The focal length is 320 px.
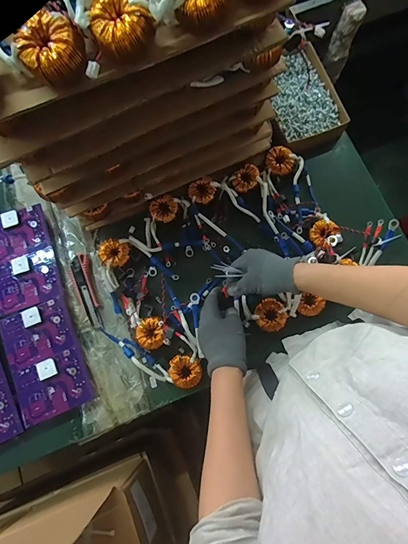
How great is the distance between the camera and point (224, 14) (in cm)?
31.8

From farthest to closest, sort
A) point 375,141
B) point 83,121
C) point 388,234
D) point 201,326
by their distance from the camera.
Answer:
point 375,141
point 388,234
point 201,326
point 83,121

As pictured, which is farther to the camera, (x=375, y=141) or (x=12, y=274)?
(x=375, y=141)

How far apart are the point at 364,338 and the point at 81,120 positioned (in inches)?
16.20

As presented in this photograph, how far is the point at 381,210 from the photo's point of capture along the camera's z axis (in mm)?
624

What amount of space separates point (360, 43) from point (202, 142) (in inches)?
48.26

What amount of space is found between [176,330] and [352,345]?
0.313 m

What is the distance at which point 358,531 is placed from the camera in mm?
196

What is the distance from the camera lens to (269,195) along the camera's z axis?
63.7 cm

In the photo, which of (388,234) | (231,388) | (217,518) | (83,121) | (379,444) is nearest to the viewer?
(379,444)

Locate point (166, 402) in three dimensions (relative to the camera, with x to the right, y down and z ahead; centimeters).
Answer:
(-7.0, 24.2, 59.7)

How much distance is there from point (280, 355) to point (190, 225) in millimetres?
302

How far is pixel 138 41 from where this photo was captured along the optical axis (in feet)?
1.031

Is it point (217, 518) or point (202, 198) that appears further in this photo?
point (202, 198)

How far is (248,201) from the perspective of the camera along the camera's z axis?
0.631 metres

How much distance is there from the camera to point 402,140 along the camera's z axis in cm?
150.7

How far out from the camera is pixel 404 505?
198 mm

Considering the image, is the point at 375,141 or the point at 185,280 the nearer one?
the point at 185,280

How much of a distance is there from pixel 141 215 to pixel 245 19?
0.397 metres

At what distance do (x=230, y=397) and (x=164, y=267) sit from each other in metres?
0.275

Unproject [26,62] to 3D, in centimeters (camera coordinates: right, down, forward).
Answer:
(-17.0, -20.2, 30.8)

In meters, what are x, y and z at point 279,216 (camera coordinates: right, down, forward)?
(0.150, -0.108, 0.621)

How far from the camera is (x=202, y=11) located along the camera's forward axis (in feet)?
1.024
